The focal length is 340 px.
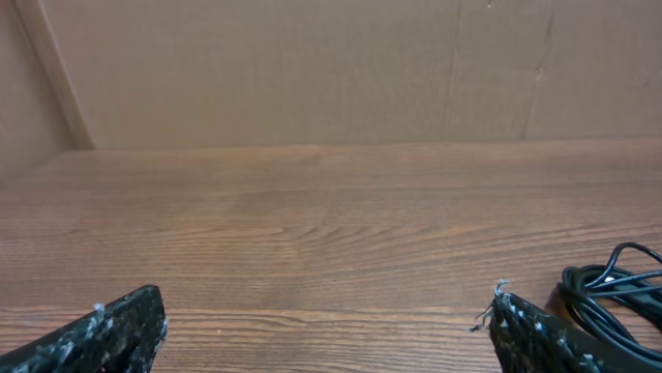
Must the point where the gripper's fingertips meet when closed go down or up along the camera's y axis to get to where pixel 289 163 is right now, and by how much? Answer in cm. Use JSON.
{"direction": "up", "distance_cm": 7.4}

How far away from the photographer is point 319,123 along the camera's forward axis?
2.017 feet

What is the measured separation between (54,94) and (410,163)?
25.82 inches

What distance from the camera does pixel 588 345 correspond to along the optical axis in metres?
0.064

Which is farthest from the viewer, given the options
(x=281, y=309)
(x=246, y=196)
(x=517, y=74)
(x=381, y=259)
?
(x=517, y=74)

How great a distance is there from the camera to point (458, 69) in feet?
1.835

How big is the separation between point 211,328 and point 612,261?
35.5 cm

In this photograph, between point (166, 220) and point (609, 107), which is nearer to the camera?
point (166, 220)

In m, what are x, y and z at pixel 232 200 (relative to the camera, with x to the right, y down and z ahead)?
(-0.140, 0.019, 0.472)

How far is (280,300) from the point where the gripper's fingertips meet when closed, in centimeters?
23.5

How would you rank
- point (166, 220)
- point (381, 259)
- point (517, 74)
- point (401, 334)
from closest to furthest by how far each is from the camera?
1. point (401, 334)
2. point (381, 259)
3. point (166, 220)
4. point (517, 74)

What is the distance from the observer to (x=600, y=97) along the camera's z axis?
0.570 meters

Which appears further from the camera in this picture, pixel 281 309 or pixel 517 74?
pixel 517 74

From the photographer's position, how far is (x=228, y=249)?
0.382 metres

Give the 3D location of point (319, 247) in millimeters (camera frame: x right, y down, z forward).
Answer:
(-15, 67, 378)

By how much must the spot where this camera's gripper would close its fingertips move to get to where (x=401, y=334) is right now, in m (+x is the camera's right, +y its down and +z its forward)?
(0.059, 0.088, 0.182)

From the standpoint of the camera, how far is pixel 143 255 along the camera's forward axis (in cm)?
37.9

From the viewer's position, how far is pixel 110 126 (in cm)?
64.0

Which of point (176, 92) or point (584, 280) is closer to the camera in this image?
point (584, 280)

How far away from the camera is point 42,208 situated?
47.9 cm

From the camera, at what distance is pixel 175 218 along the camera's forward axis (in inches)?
17.42

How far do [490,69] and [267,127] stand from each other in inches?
15.71

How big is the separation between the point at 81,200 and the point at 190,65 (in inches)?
10.82

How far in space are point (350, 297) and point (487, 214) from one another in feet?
0.699

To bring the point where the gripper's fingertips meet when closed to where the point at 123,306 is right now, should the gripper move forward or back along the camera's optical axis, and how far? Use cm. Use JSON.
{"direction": "back", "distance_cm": 1.7}

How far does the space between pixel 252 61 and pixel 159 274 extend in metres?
0.375

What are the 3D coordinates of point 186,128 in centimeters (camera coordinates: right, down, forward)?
(-27.5, -11.0, 63.3)
